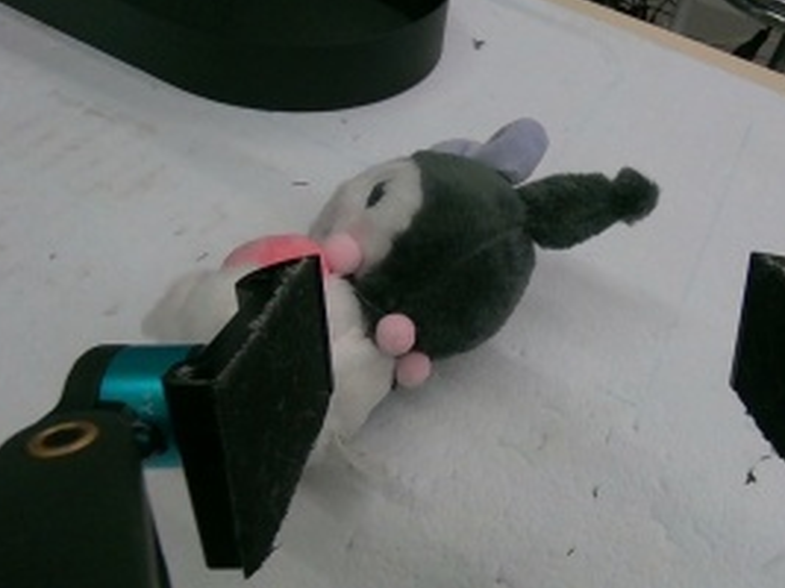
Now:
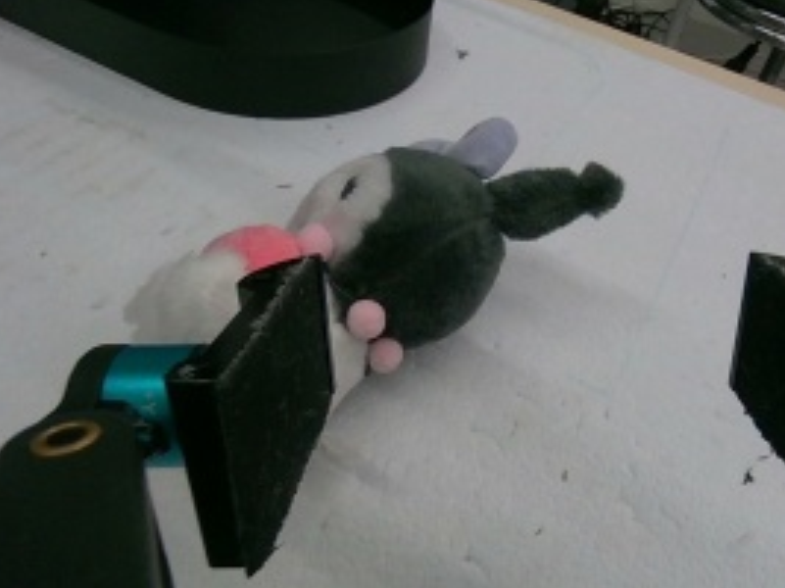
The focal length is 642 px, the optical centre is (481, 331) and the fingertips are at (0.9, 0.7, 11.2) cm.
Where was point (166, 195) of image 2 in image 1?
[178, 194]
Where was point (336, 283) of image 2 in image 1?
[364, 295]
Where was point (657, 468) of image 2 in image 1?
[689, 484]
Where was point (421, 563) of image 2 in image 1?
[451, 585]
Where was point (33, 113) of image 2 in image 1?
[38, 105]
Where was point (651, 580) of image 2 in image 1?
out of view
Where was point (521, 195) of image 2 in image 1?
[555, 203]
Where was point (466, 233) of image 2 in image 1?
[498, 244]
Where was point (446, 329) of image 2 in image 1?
[474, 341]
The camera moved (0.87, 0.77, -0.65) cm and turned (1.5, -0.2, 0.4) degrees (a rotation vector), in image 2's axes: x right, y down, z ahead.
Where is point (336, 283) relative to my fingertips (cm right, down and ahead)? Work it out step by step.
In image 1: (364, 295)
Lens distortion: small
Without the rotation = (364, 295) rotated by (-1.5, 0.2, -0.4) degrees = (366, 313)
Shift in x = 366 − 336 = 30 px
Pixels from centre = 366 − 481 = -115 px
Depth = (focal length × move right − pixels from centre × move ahead) ÷ shift = (642 × 0.87 − (-115) × (-0.65)) ÷ 30 = (558.54 − 74.75) ÷ 30 = 483.79 ÷ 30 = 16.1 cm
Right of the camera = (x − centre x) × depth ÷ focal length = (336 − 481) × 16.1 ÷ 642 = -3.6 cm
Down from the camera = (y − centre y) × depth ÷ focal length = (283 − 331) × 16.1 ÷ 642 = -1.2 cm
From the fingertips = (right, down, depth) − fingertips = (-3.6, -1.2, 16.1) − (0.9, 0.7, 11.2) = (-4.5, -1.9, 4.9) cm
Between the fingers? no
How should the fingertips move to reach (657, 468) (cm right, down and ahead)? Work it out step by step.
In image 1: (689, 484)
Lens distortion: small
Without the rotation = (689, 484) rotated by (-1.5, 0.2, -0.4) degrees = (694, 501)
Shift in x = 694 − 657 = 37 px
Pixels from centre = 694 − 481 = 213 px
Depth = (focal length × move right − pixels from centre × move ahead) ÷ shift = (642 × 0.87 − 213 × (-0.65)) ÷ 37 = (558.54 − (-138.45)) ÷ 37 = 696.99 ÷ 37 = 18.8 cm
Right of the camera = (x − centre x) × depth ÷ focal length = (657 − 481) × 18.8 ÷ 642 = 5.2 cm
Down from the camera = (y − centre y) × depth ÷ focal length = (468 − 331) × 18.8 ÷ 642 = 4.0 cm
From the fingertips = (right, down, depth) − fingertips = (5.2, 4.0, 18.8) − (0.9, 0.7, 11.2) = (4.3, 3.3, 7.6) cm
Between the fingers? no
